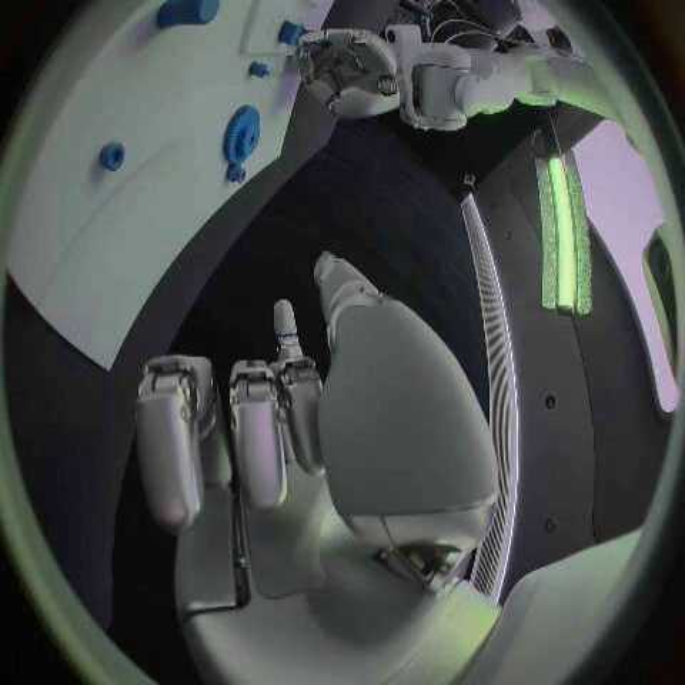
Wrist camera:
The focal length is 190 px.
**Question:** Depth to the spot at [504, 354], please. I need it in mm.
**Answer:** From the viewpoint of this photo, the spot at [504, 354] is 1054 millimetres away.

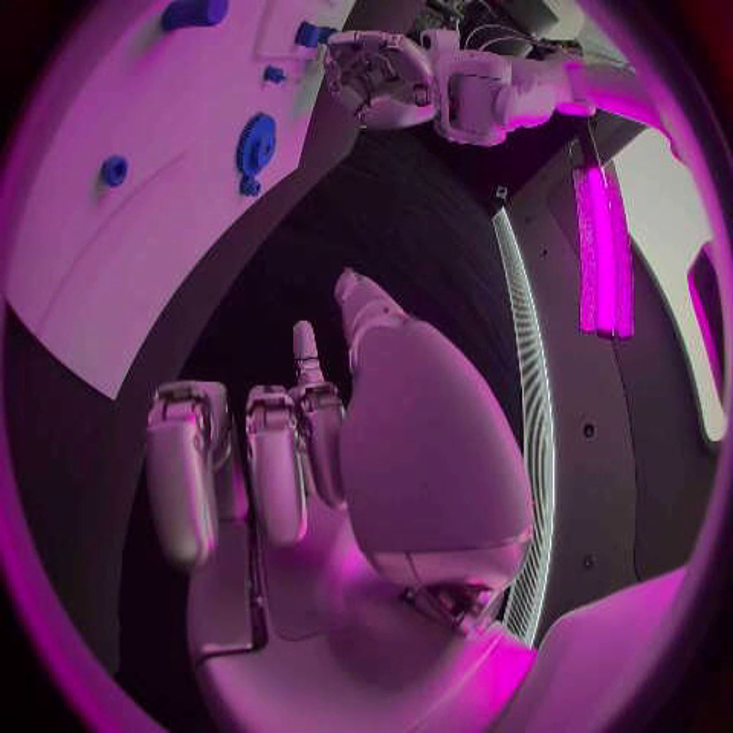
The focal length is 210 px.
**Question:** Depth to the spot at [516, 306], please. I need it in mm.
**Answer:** From the viewpoint of this photo, the spot at [516, 306] is 1381 millimetres away.

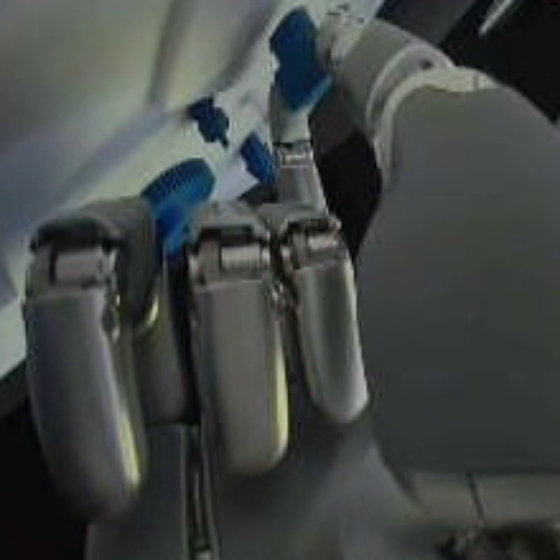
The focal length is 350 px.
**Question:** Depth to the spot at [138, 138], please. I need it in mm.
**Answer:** From the viewpoint of this photo, the spot at [138, 138] is 133 millimetres away.

